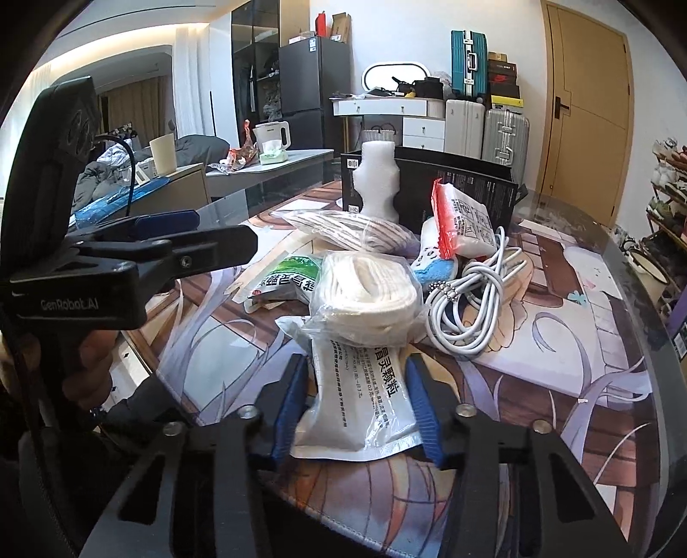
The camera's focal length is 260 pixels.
> Say how much deeper the spot at 211,176 sits than the spot at 360,205. In inches, please.
36.5 inches
> Tell me whether the spot at 477,245 is closer to the camera than the spot at 472,132. Return a boolean.
True
> Quick one: depth of the spot at 300,477 (inches)?
3.5 inches
> Give me the direct distance from the spot at 206,301 to the spot at 472,132. In inches, please.
82.4 inches
> Tell me the distance from the viewpoint to the spot at 206,301. In inches, please.
7.1 inches
